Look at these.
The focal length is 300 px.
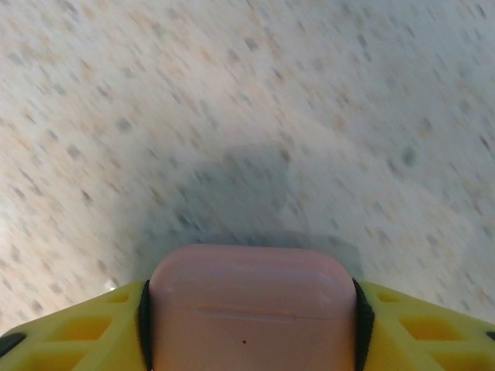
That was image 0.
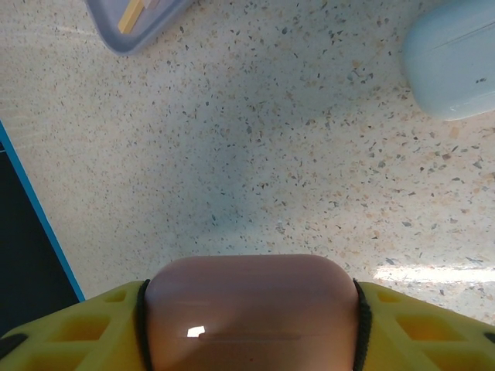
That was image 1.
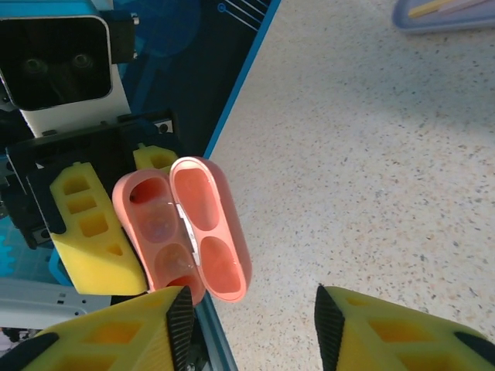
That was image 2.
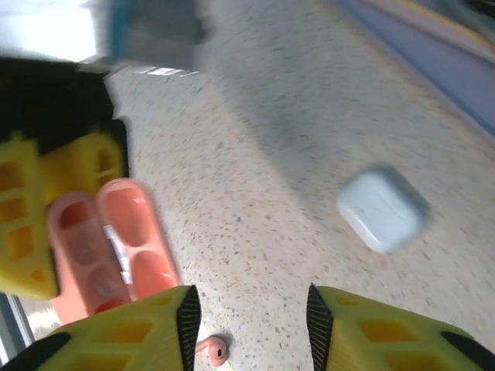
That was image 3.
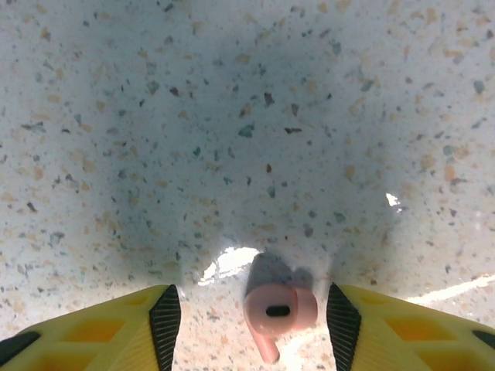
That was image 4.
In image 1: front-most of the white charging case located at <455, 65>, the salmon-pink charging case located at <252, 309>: The salmon-pink charging case.
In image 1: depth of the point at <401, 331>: 2.4 inches.
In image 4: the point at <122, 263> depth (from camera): 3.9 inches.
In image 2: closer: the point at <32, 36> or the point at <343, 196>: The point at <32, 36>.
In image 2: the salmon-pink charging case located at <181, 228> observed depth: 4.7 inches.
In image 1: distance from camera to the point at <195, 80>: 8.4 inches.
